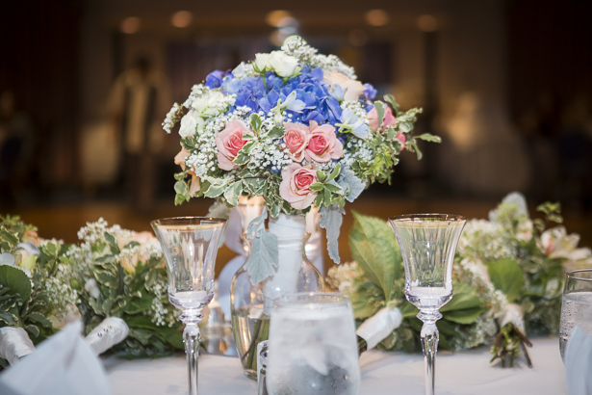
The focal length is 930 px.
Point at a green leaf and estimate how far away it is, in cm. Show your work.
Position in the image: (375, 251)
Edges: (355, 212), (390, 299)
Apparent size = √((390 - 355)² + (299 - 212)²) = 94 px
True size ≈ 10.9 cm
Depth = focal length · true size / apparent size = 930 · 10.9 / 94 = 107.8 cm
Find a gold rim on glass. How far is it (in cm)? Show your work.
Position in the image: (189, 222)
Edges: (150, 223), (225, 222)
Apparent size = √((225 - 150)² + (223 - 222)²) = 75 px
True size ≈ 7.5 cm
Depth = focal length · true size / apparent size = 930 · 7.5 / 75 = 93.0 cm
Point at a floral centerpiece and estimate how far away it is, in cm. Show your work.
Position in the image: (288, 140)
Edges: (180, 151), (436, 138)
Apparent size = √((436 - 180)² + (151 - 138)²) = 256 px
True size ≈ 27.0 cm
Depth = focal length · true size / apparent size = 930 · 27.0 / 256 = 98.1 cm
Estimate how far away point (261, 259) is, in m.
0.966
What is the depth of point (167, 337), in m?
1.069
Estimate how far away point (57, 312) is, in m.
1.042
